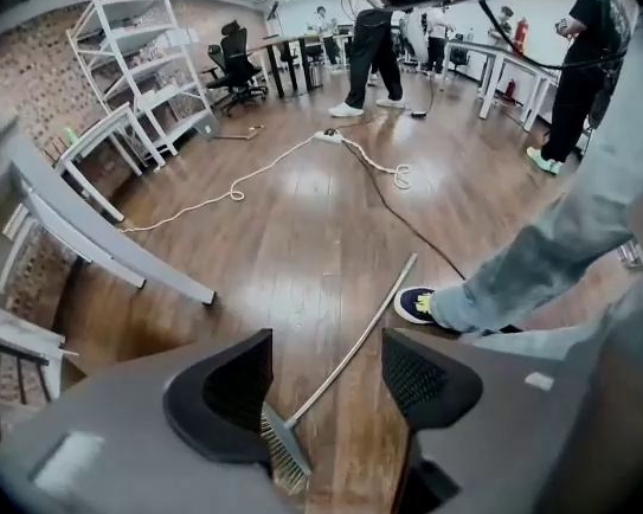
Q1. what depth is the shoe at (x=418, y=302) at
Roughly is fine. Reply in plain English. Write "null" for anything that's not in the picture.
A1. 48 cm or so.

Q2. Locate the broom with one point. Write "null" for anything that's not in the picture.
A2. (x=352, y=347)

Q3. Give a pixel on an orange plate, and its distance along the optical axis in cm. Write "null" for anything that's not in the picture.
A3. null

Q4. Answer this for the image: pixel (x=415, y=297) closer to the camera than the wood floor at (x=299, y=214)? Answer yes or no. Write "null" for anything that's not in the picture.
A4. Yes

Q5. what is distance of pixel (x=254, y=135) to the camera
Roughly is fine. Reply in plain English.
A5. Close to 128 cm.

